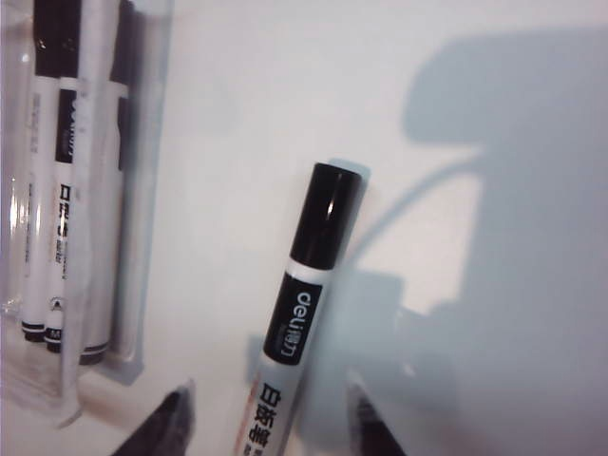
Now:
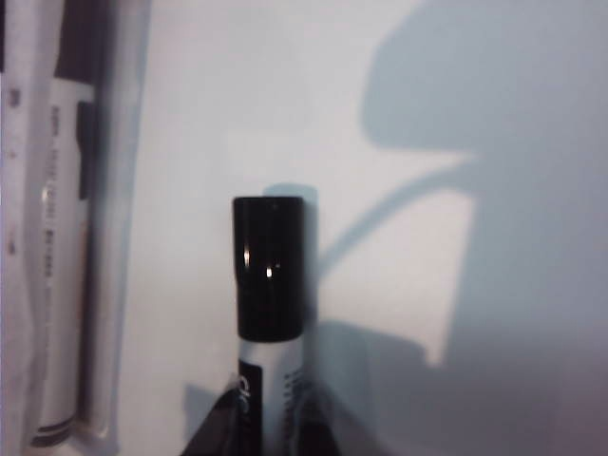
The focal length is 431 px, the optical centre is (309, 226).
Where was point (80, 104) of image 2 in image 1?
[120, 99]
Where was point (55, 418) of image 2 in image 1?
[96, 340]
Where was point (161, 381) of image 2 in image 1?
[180, 304]
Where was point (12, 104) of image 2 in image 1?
[84, 94]
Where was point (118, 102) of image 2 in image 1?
[146, 98]
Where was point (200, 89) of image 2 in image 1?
[209, 87]
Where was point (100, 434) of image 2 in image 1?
[127, 358]
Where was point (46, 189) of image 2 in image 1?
[97, 159]
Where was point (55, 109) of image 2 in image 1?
[105, 102]
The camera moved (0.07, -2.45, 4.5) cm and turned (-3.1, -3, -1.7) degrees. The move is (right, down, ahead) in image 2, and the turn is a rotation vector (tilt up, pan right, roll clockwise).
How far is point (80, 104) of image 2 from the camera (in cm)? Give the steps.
Same point in image 1: (120, 99)
Lens distortion: small
With the camera's turn undone = (120, 99) rotated by (3.1, 3, 1.7) degrees = (147, 71)
Shift in x = 147 − 80 = 67 px
Pixels from centre = 147 − 309 = -162 px
Depth = (focal length × move right − pixels from centre × move ahead) / shift = (431 × 0.07 − (-162) × 4.5) / 67 = (30.17 − (-729)) / 67 = 759.17 / 67 = 11.3 cm
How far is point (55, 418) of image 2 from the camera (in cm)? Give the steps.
Same point in image 1: (96, 340)
Lens distortion: small
With the camera's turn undone = (96, 340) rotated by (3.1, 3, 1.7) degrees = (123, 307)
Shift in y = 307 − 418 = -111 px
Pixels from centre = 307 − 226 = 81 px
Depth = (focal length × move down − pixels from centre × move ahead) / shift = (431 × (-2.45) − 81 × 4.5) / (-111) = (-1055.95 − 364.5) / (-111) = -1420.45 / (-111) = 12.8 cm
